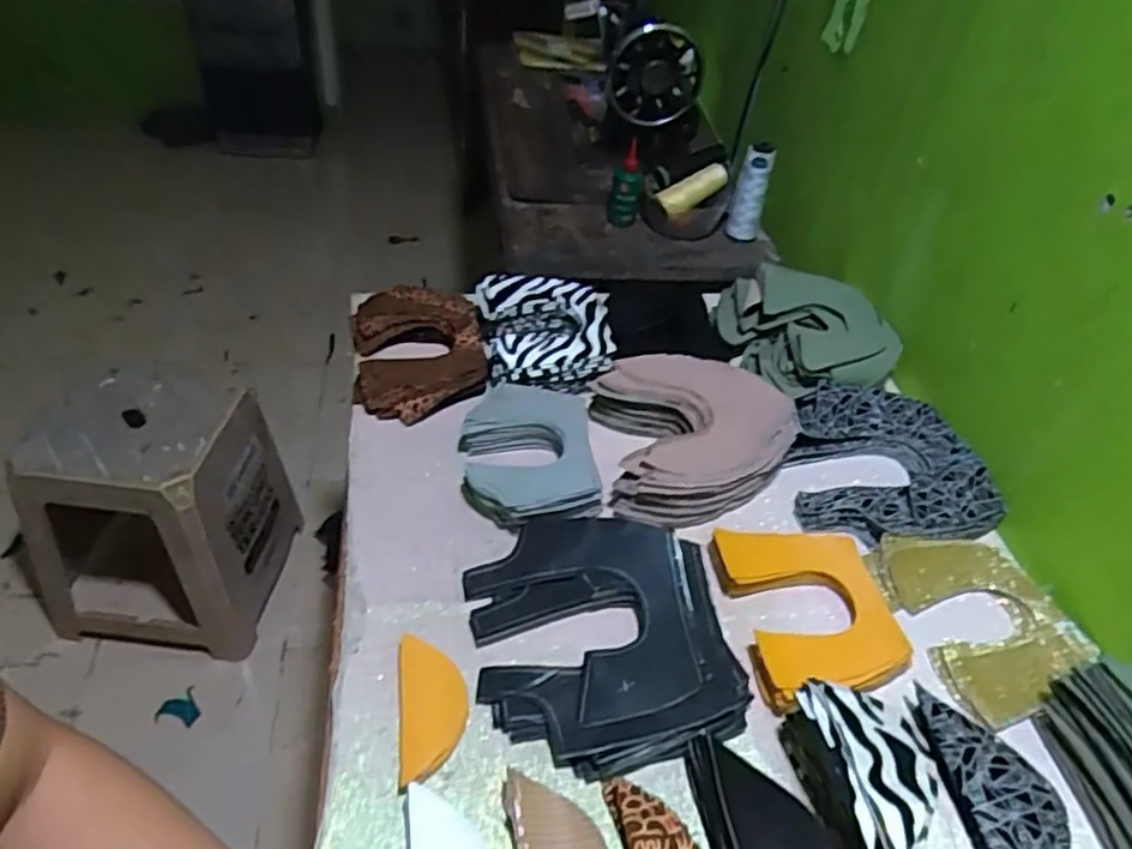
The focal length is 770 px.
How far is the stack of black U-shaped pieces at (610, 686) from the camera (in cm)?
59.3
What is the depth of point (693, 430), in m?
0.719
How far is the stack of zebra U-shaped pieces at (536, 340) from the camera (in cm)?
83.9
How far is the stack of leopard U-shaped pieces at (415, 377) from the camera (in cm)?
82.6
